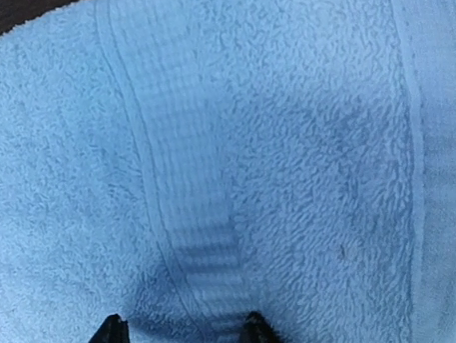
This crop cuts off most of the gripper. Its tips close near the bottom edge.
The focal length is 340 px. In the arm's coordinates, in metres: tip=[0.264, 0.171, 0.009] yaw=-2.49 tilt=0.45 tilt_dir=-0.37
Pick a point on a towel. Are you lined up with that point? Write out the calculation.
Towel: at (228, 136)
Going straight down, the gripper lands at: (184, 328)
Offset right in the picture ≈ 0.013 m
Offset up in the picture ≈ 0.058 m
Picture right, in the arm's axes = (cos(yaw), sin(yaw)) = (cos(-2.49), sin(-2.49)) = (-0.795, -0.606)
Picture up, in the arm's axes = (-sin(yaw), cos(yaw)) = (0.606, -0.795)
Move = offset right × picture right + offset up × picture up = 0.013 × (-0.795, -0.606) + 0.058 × (0.606, -0.795) = (0.025, -0.054) m
New position = tip + move = (0.264, 0.171) + (0.025, -0.054) = (0.289, 0.117) m
Distance to move = √(0.025² + (-0.054)²) = 0.060 m
Lined up (within 0.02 m)? 0.060 ≥ 0.02, so no
